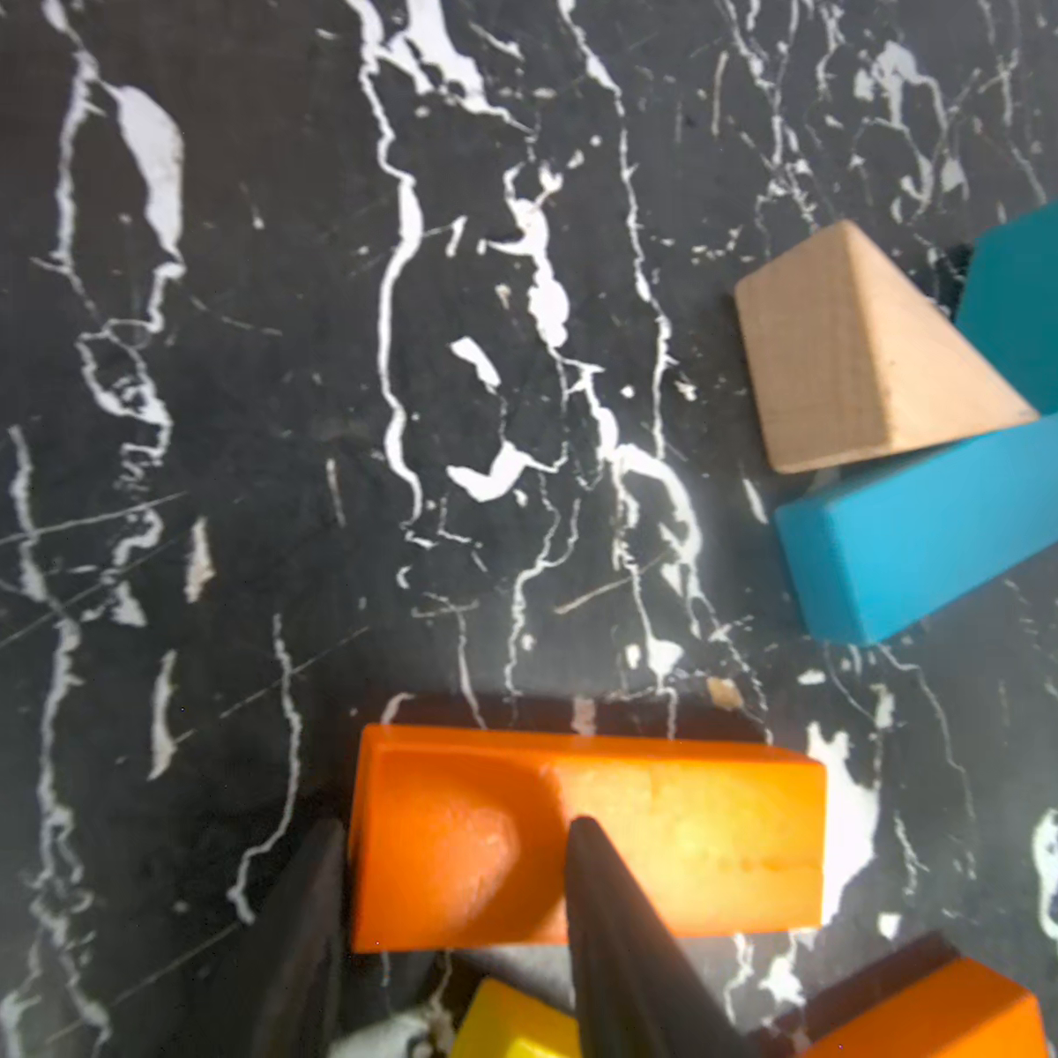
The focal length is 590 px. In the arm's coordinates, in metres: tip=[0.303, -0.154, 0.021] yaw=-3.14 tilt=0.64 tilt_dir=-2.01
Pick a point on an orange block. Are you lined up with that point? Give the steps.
Orange block: pixel (469, 802)
Spot straight below the gripper: (460, 851)
Gap right in the picture ≈ 0.000 m
Gap up in the picture ≈ 0.010 m
Picture right, in the arm's axes = (cos(yaw), sin(yaw)) = (cos(-3.14), sin(-3.14)) = (-1.000, -0.002)
Picture up, in the arm's axes = (-sin(yaw), cos(yaw)) = (0.002, -1.000)
Move = gap right × picture right + gap up × picture up = 0.000 × (-1.000, -0.002) + 0.010 × (0.002, -1.000) = (0.000, -0.010) m
Target = tip + move = (0.303, -0.154) + (0.000, -0.010) = (0.303, -0.164) m
Length of the move = √(0.000² + (-0.010)²) = 0.010 m
Lined up (within 0.02 m)? 0.010 < 0.02, so yes
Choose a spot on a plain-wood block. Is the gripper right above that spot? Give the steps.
Plain-wood block: pixel (868, 376)
Spot straight below the gripper: (460, 851)
Gap right in the picture ≈ 0.074 m
Gap up in the picture ≈ 0.075 m
Picture right, in the arm's axes = (cos(yaw), sin(yaw)) = (cos(-3.14), sin(-3.14)) = (-1.000, -0.002)
Picture up, in the arm's axes = (-sin(yaw), cos(yaw)) = (0.002, -1.000)
Move = gap right × picture right + gap up × picture up = 0.074 × (-1.000, -0.002) + 0.075 × (0.002, -1.000) = (-0.074, -0.075) m
Target = tip + move = (0.303, -0.154) + (-0.074, -0.075) = (0.229, -0.229) m
Length of the move = √((-0.074)² + (-0.075)²) = 0.105 m
Lined up (within 0.02 m)? 0.105 ≥ 0.02, so no
